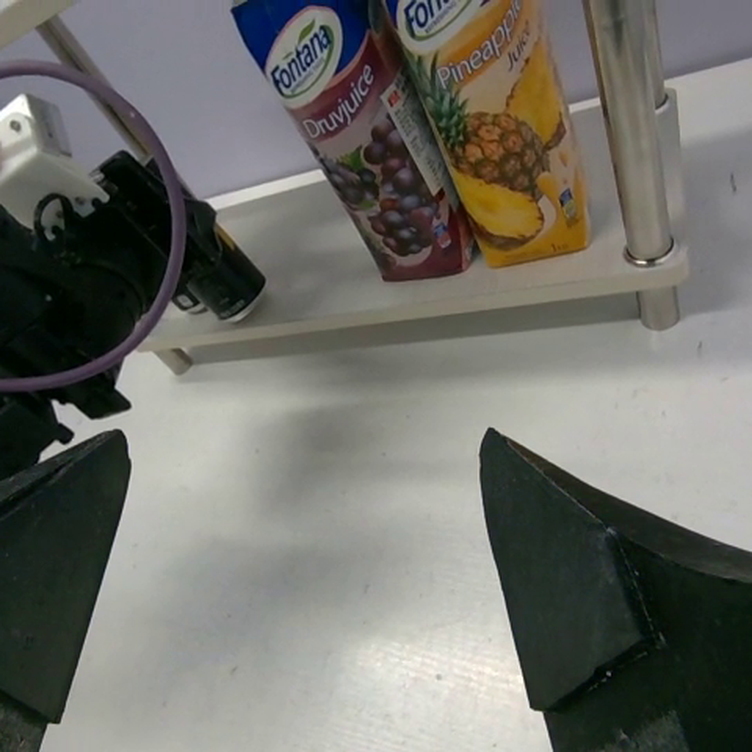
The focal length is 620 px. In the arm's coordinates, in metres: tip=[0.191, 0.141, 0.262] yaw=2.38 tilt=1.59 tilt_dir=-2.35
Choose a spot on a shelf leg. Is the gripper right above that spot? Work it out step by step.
Shelf leg: pixel (621, 24)
Where the gripper would land: (551, 698)
Error right in the picture ≈ 0.134 m
Error up in the picture ≈ 0.222 m
Picture right, in the arm's axes = (cos(yaw), sin(yaw)) = (cos(2.38), sin(2.38)) = (-0.724, 0.690)
Picture up, in the arm's axes = (-sin(yaw), cos(yaw)) = (-0.690, -0.724)
Move = error right × picture right + error up × picture up = 0.134 × (-0.724, 0.690) + 0.222 × (-0.690, -0.724) = (-0.250, -0.068) m
New position = tip + move = (0.191, 0.141) + (-0.250, -0.068) = (-0.059, 0.073) m
Length of the move = √((-0.250)² + (-0.068)²) = 0.259 m
Lined up (within 0.02 m)? 0.259 ≥ 0.02, so no
